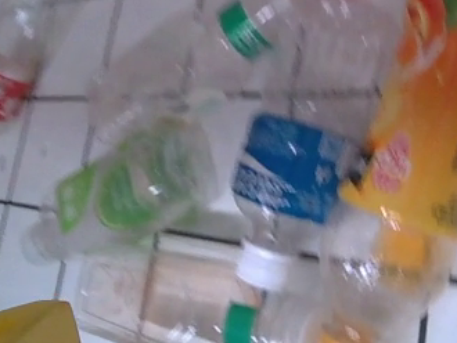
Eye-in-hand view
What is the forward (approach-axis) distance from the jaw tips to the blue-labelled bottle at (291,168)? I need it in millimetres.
It's 167 millimetres.

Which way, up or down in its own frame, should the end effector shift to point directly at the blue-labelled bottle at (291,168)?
In the gripper's own frame, pointing straight at the blue-labelled bottle at (291,168) requires the gripper to move down.

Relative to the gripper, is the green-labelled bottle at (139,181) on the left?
yep

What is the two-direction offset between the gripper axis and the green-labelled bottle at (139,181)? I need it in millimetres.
Move 93 millimetres to the left and 112 millimetres down.

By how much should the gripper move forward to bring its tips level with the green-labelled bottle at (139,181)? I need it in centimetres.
The green-labelled bottle at (139,181) is 22.1 centimetres ahead.

